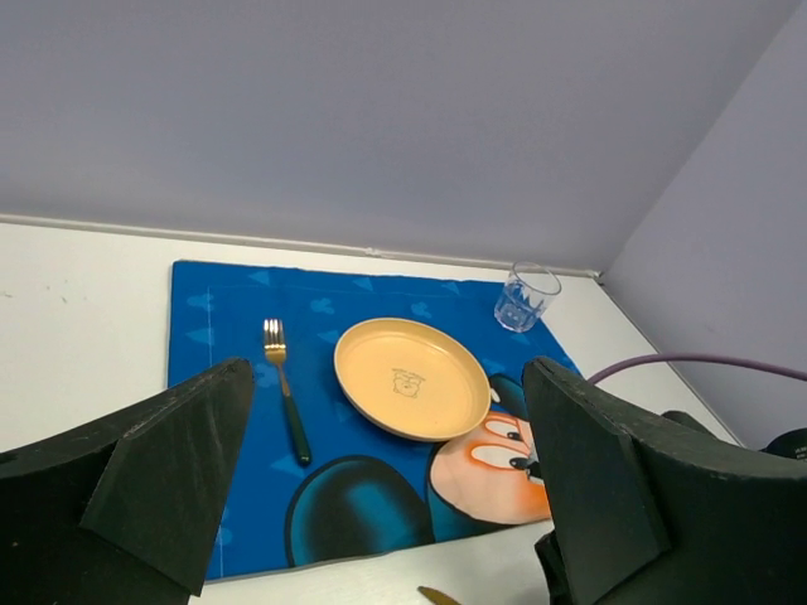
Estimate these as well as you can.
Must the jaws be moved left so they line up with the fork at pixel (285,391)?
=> Yep.
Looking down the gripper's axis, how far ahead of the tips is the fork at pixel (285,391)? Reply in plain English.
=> Along the gripper's pointing direction, the fork at pixel (285,391) lies ahead of the fingertips by 0.190 meters.
